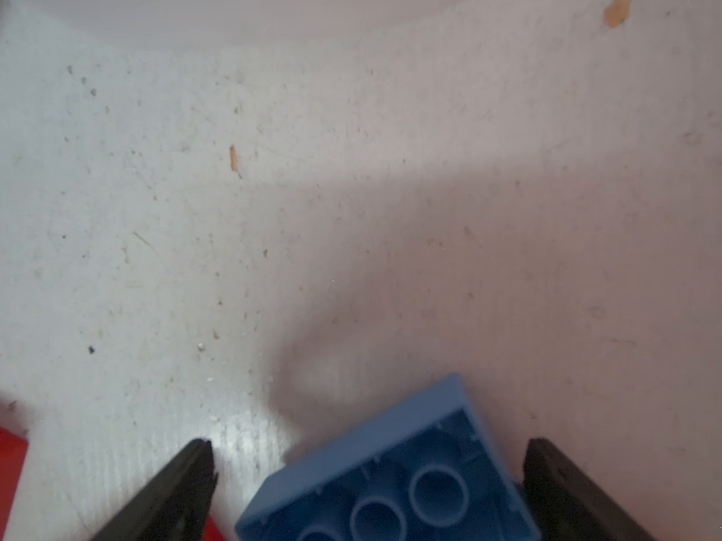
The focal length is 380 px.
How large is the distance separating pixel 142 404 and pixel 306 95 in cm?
10.4

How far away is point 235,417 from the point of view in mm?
120

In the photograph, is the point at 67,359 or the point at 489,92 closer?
the point at 489,92

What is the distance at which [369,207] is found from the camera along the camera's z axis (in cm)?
10.6

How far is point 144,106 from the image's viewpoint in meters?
0.114

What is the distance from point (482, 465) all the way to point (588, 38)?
0.101m

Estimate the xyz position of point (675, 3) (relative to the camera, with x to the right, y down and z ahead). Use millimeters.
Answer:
(78, -62, 89)

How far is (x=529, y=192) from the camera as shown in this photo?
0.099 meters

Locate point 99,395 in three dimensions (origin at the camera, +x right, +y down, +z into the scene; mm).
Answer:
(-85, 38, 127)

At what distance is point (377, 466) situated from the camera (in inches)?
3.65

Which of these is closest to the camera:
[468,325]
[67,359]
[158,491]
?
[158,491]

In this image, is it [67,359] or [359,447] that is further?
[67,359]

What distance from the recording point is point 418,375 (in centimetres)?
10.9

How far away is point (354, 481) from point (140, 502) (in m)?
0.046

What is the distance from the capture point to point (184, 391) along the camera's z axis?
122mm

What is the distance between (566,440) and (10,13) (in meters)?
0.209

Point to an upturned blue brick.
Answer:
(389, 505)

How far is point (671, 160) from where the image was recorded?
92 mm
